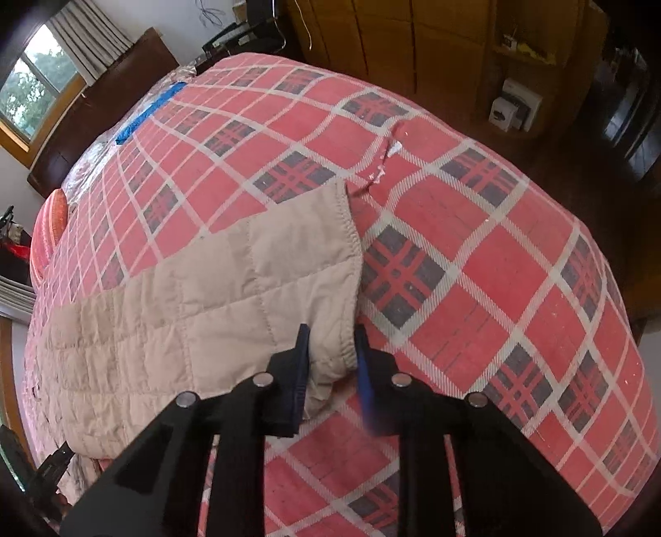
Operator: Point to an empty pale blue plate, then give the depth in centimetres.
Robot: Not in the image
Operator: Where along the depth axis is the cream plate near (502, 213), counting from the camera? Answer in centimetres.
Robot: Not in this picture
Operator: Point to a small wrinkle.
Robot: (383, 165)
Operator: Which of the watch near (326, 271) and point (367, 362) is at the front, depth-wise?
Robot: Not in frame
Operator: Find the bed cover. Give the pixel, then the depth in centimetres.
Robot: (474, 269), 12.1 centimeters
